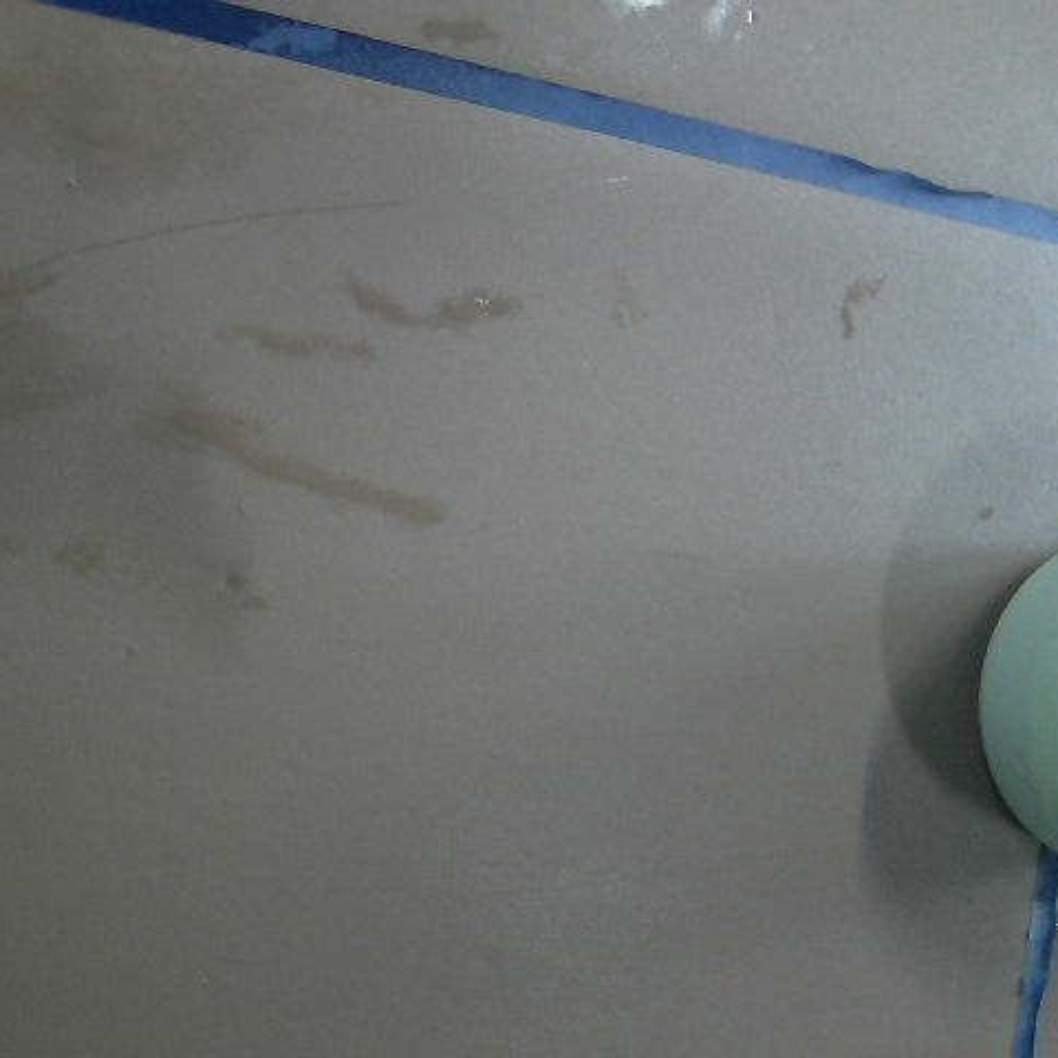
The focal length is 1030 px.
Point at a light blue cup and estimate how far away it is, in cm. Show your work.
Location: (1034, 721)
Edge pixels: (1034, 574), (1034, 834)
Size in the image = 834 - 574 = 260 px
True size ≈ 7.4 cm
Distance from the camera = focal length × true size / size in the image = 1030 × 7.4 / 260 = 29.3 cm
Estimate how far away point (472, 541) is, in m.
0.265
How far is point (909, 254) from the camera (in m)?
0.293
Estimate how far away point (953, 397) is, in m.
0.298
